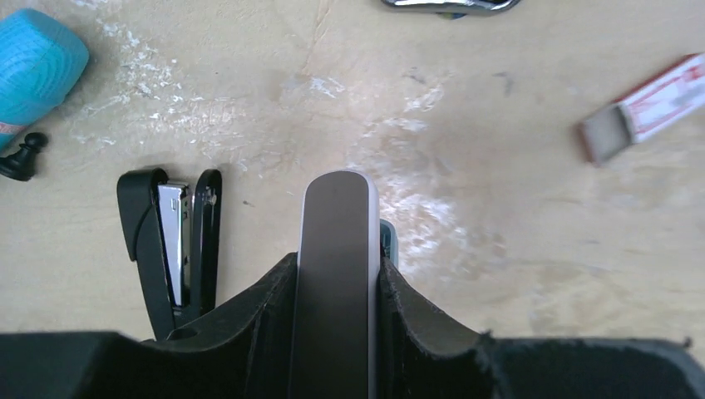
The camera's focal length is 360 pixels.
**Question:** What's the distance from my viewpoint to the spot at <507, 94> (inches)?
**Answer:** Around 10.7 in

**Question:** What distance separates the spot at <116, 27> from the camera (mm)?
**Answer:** Around 233 mm

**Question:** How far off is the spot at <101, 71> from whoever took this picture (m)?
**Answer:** Around 0.239 m

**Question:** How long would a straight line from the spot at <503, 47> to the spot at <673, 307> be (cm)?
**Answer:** Around 31.1 cm

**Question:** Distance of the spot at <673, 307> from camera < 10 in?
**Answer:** No

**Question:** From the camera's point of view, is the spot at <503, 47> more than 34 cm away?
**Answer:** No

